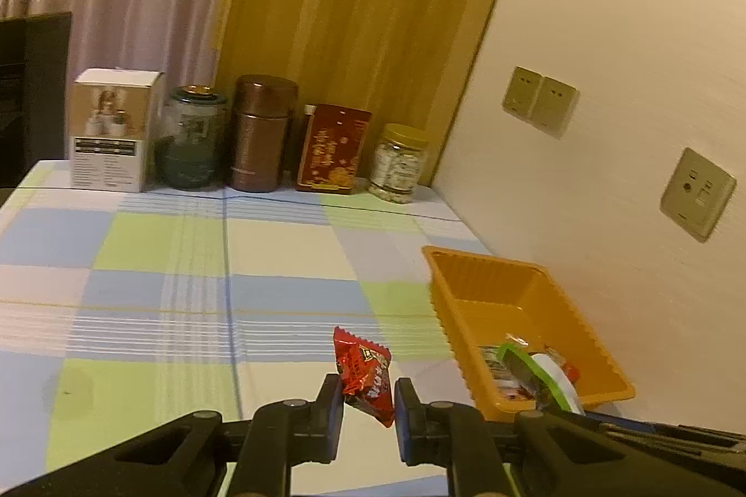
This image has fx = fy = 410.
Should I advise someone starting from the brown canister to search to the right in the image for the yellow-lidded jar? Answer: Yes
If they were exactly equal in size, which would fill more of the frame: the brown canister or the red candy wrapper? Answer: The red candy wrapper
Copying the photo's arrangement of the yellow-lidded jar and the brown canister onto a shelf, which side would the brown canister occupy, right or left? Answer: Left
